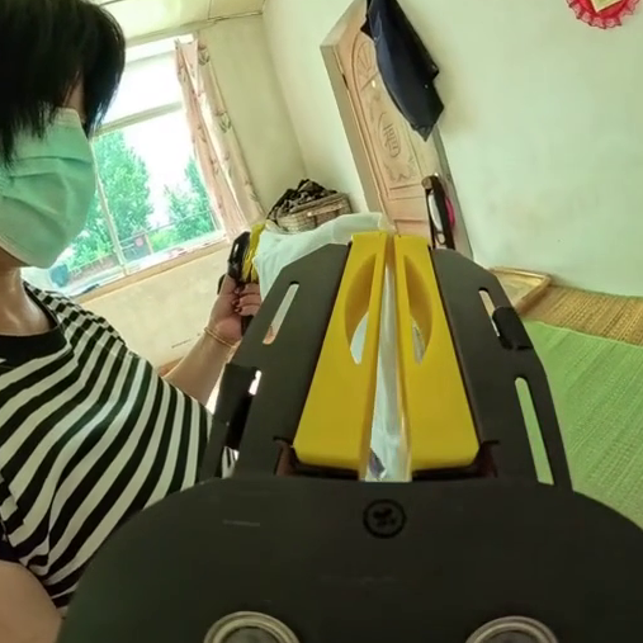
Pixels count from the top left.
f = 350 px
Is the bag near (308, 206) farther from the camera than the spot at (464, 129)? Yes.
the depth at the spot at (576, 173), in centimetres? 98.5cm.
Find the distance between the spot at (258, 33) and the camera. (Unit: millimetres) 2890mm.
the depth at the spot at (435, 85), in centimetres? 139.5cm.
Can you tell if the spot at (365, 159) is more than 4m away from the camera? No.
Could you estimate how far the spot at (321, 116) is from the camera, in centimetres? 264.1cm.
